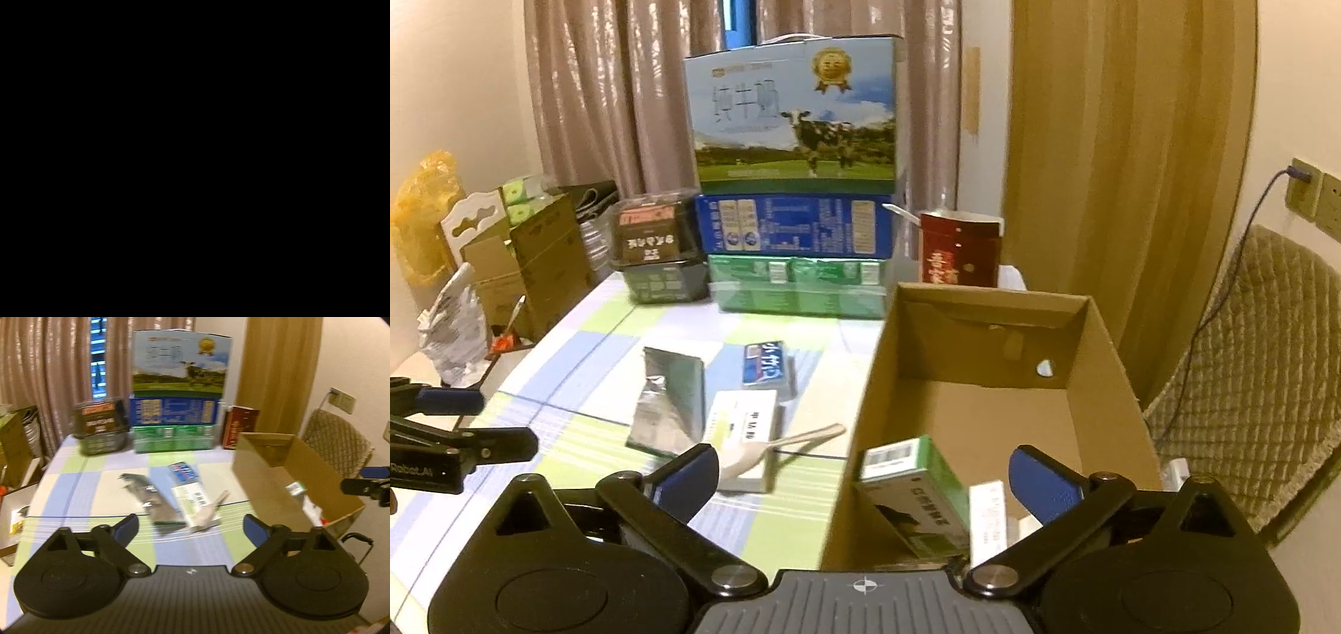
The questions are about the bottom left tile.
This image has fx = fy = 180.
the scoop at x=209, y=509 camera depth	0.388 meters.
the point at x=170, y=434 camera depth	0.564 meters.
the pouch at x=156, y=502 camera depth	0.359 meters.
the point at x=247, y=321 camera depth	0.537 meters.
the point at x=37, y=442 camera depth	1.080 meters.
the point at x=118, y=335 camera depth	1.040 meters.
